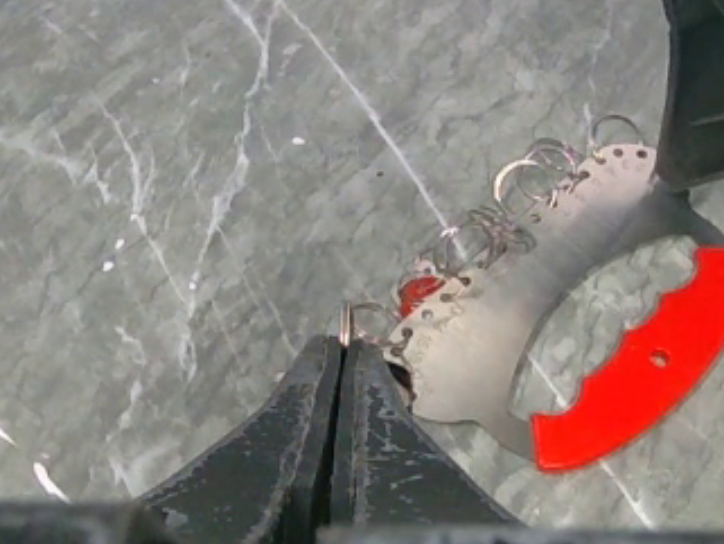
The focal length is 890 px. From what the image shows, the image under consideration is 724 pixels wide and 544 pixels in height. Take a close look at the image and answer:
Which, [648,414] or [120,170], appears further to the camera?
[120,170]

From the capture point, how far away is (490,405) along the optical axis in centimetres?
30.7

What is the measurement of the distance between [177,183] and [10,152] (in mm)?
76

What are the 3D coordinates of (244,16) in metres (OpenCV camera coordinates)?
(-0.055, -0.120, 0.415)

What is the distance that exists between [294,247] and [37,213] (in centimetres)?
10.7

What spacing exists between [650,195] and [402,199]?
3.90 inches

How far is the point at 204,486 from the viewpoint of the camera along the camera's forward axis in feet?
0.283

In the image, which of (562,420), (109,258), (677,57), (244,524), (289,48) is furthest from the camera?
(289,48)

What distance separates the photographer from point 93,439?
308mm

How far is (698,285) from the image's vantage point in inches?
12.84

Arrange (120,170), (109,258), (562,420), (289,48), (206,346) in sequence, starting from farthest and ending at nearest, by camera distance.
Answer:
1. (289,48)
2. (120,170)
3. (109,258)
4. (206,346)
5. (562,420)

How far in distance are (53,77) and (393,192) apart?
16.8 cm

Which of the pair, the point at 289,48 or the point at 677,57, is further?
the point at 289,48

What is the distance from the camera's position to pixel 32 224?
358mm

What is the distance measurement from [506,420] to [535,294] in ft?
0.171

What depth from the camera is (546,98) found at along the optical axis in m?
0.380

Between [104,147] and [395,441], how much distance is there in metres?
0.308

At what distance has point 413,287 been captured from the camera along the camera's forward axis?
0.333 m

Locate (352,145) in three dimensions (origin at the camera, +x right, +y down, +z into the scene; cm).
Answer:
(-0.4, -5.3, 37.1)

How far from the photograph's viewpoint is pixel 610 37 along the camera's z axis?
15.63 inches

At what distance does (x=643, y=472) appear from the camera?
0.956ft

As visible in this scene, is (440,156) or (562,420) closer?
(562,420)

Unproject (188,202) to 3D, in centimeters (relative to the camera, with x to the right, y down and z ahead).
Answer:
(-7.0, -2.8, 36.0)
